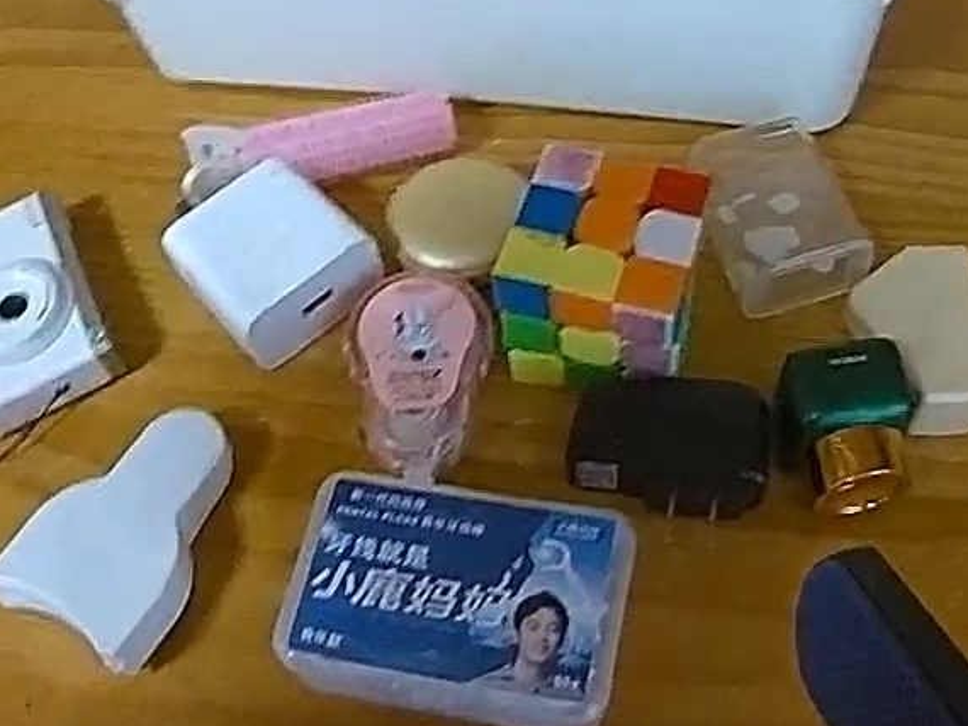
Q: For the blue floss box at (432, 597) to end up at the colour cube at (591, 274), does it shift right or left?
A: right
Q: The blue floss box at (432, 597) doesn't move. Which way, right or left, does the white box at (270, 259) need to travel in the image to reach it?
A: right
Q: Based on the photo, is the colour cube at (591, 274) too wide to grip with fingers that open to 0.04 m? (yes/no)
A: Yes
